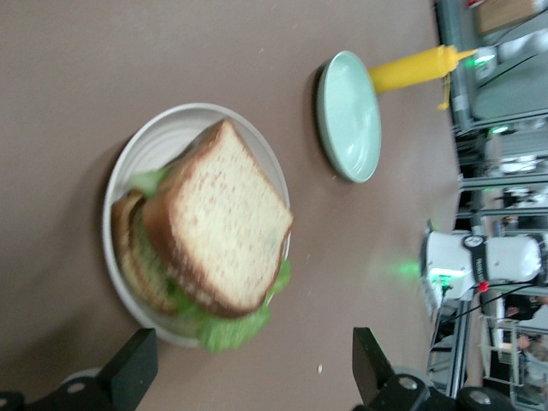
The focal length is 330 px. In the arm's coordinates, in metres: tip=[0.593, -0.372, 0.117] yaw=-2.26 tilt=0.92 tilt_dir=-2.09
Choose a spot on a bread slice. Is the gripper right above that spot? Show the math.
Bread slice: pixel (217, 220)
Where the gripper would land: (139, 305)
Gap right in the picture ≈ 0.034 m
Gap up in the picture ≈ 0.058 m
Picture right, in the arm's axes = (cos(yaw), sin(yaw)) = (cos(-2.26), sin(-2.26)) = (-0.636, -0.772)
Picture up, in the arm's axes = (-sin(yaw), cos(yaw)) = (0.772, -0.636)
Move = gap right × picture right + gap up × picture up = 0.034 × (-0.636, -0.772) + 0.058 × (0.772, -0.636) = (0.023, -0.063) m
Goal = tip + move = (0.593, -0.372) + (0.023, -0.063) = (0.616, -0.435) m
Distance to move = √(0.023² + (-0.063)²) = 0.067 m
Lined up (within 0.02 m)? 0.067 ≥ 0.02, so no
